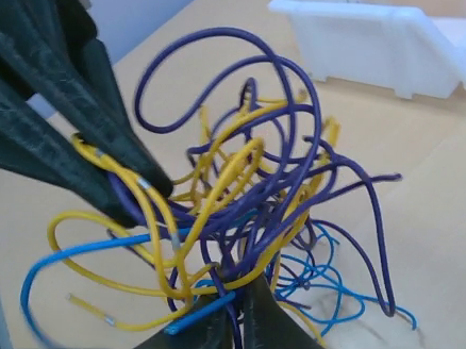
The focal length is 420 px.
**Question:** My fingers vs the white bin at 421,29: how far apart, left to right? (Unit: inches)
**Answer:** 4.7in to the right to line up with the white bin at 421,29.

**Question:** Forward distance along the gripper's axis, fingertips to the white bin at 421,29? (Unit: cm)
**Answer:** Estimated 20.3cm.

